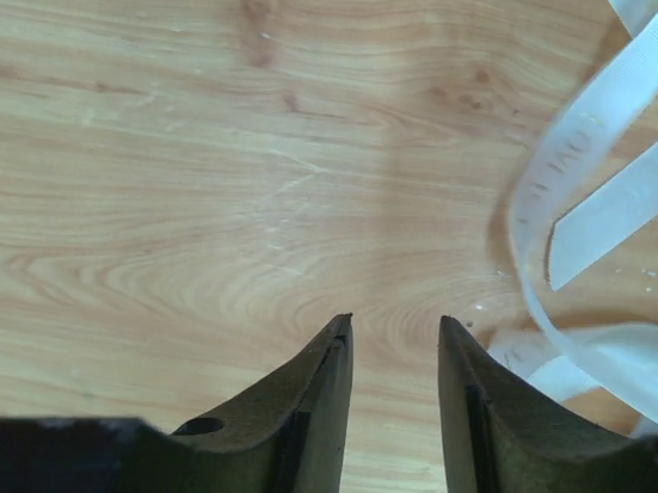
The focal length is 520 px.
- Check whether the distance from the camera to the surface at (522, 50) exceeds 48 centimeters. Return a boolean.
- False
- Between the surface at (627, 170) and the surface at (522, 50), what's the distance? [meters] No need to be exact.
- 0.07 meters
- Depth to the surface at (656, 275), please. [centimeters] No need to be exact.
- 22 centimeters
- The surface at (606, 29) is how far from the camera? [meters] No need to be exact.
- 0.19 meters
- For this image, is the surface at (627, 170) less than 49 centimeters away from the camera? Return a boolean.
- True
